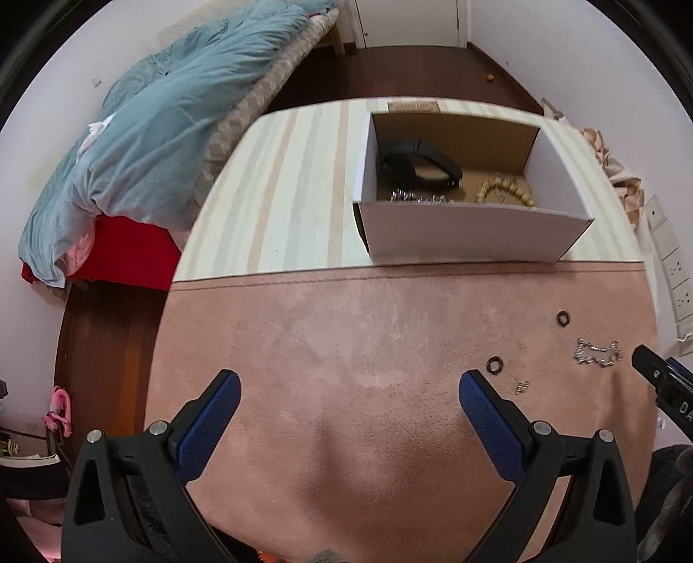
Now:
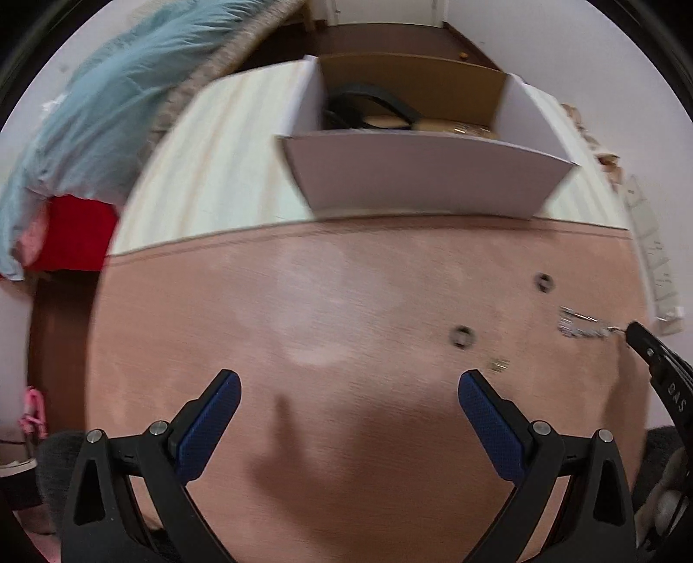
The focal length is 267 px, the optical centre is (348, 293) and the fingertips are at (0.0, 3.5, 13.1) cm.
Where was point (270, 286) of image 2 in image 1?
[338, 321]
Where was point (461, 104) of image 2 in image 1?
[497, 156]
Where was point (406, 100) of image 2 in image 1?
[450, 154]
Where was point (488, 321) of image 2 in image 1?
[514, 352]
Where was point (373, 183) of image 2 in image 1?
[427, 239]
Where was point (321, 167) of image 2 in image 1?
[386, 226]
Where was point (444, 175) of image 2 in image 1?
[484, 234]
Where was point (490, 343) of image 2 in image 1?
[516, 370]
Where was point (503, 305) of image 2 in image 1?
[527, 338]
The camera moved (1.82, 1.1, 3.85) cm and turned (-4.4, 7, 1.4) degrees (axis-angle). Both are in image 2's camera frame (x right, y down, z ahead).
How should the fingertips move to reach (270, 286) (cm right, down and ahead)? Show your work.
Same point in image 1: (338, 321)
Lens distortion: small
Corrected for the turn = (338, 321) rotated by (4.4, -7, -1.4) degrees = (306, 301)
Parallax in x = 306 − 270 = 36 px
Pixels from centre = 306 − 348 = -42 px
Depth = (focal length × move right − pixels from centre × move ahead) ÷ parallax = (267 × 1.82 − (-42) × 3.85) ÷ 36 = (485.94 − (-161.7)) ÷ 36 = 647.64 ÷ 36 = 18.0 cm
Right of the camera = (x − centre x) × depth ÷ focal length = (270 − 348) × 18.0 ÷ 267 = -5.3 cm
Down from the camera = (y − centre y) × depth ÷ focal length = (286 − 293) × 18.0 ÷ 267 = -0.5 cm
Offset = (right, down, depth) − fingertips = (-5.3, -0.5, 18.0) − (0.0, 3.5, 13.1) = (-5.3, -4.0, 4.9) cm
Would closing now pinch that exact spot? no
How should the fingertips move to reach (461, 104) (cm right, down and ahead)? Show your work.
Same point in image 1: (497, 156)
Lens distortion: too large to triangulate
Estimated depth ≈ 18.4 cm
Right of the camera ≈ 10.4 cm
Down from the camera ≈ -17.6 cm
Offset = (right, down, depth) − fingertips = (10.4, -17.6, 18.4) − (0.0, 3.5, 13.1) = (10.4, -21.1, 5.3) cm
Would closing now pinch that exact spot? no
